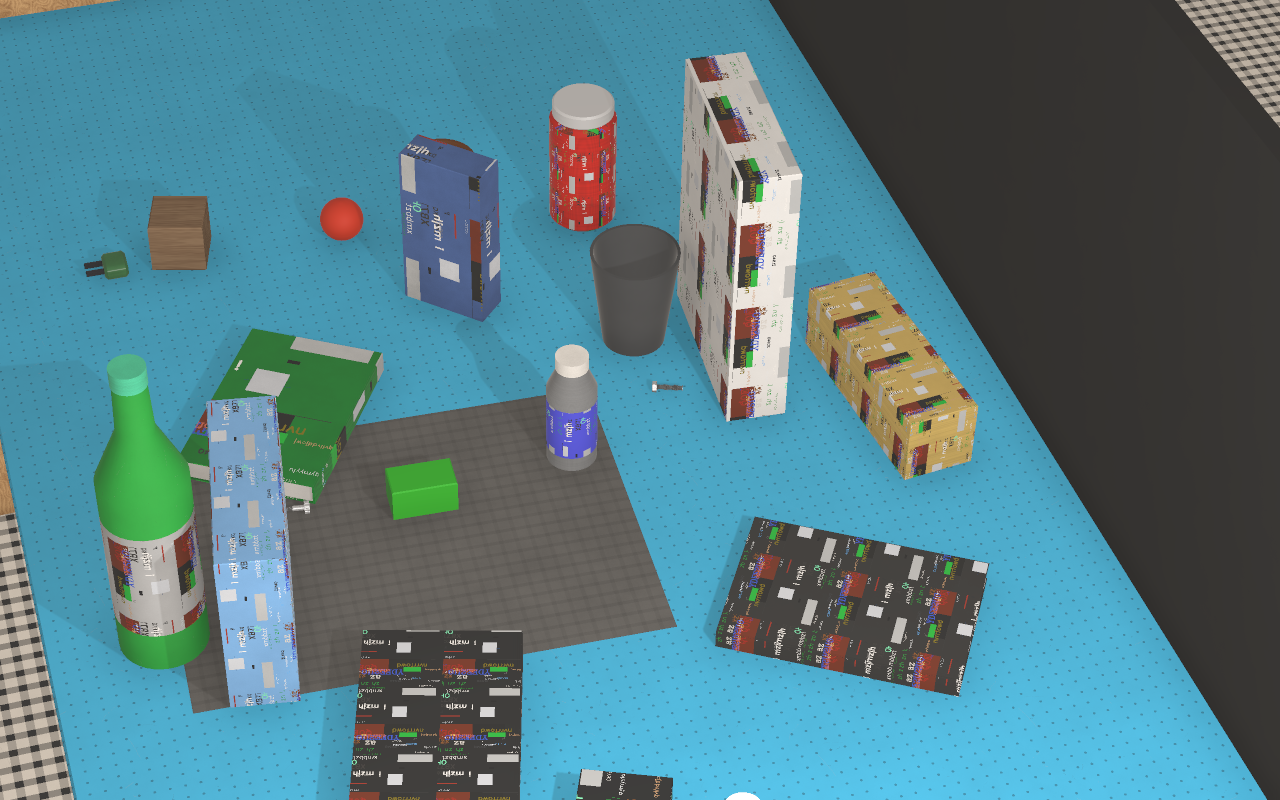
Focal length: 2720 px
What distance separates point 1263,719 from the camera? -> The range from the camera to point 1263,719 is 2.16 m.
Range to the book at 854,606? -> The camera sees the book at 854,606 at a depth of 2.31 m.
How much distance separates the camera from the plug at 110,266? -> Measured from the camera, the plug at 110,266 is 2.64 m away.
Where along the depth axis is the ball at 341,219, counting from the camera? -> The ball at 341,219 appears at a camera distance of 2.67 m.
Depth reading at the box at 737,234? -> The scene depth at the box at 737,234 is 2.36 m.
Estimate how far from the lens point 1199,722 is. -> Looking through the camera, point 1199,722 is about 2.24 m away.
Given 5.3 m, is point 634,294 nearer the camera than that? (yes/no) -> Yes
